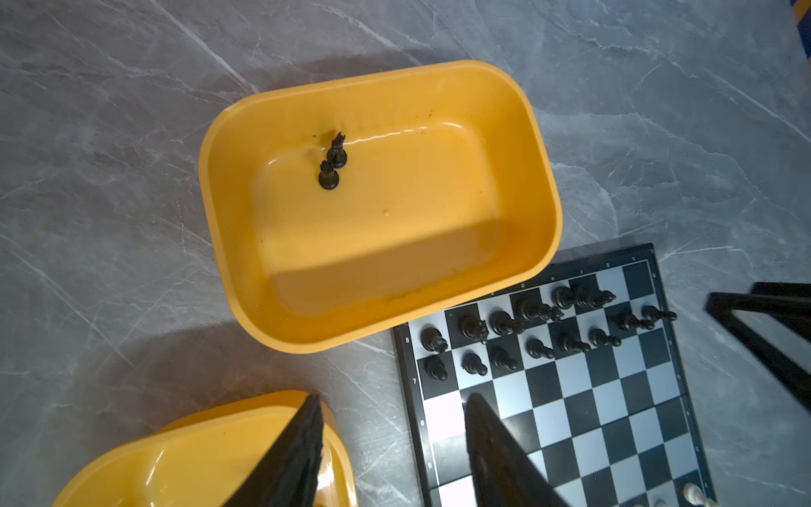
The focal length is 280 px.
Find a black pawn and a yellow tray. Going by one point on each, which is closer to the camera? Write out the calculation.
Black pawn: pixel (471, 361), depth ≈ 23.7 cm
Yellow tray: pixel (437, 224), depth ≈ 26.7 cm
Compare the depths: 23.7 < 26.7
Closer: black pawn
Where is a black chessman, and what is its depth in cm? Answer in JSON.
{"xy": [435, 344], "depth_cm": 22.0}
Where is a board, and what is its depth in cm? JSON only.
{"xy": [595, 410], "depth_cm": 26.2}
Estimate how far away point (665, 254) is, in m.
0.315
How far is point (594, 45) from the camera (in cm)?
32.9
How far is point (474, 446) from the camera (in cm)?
8.6
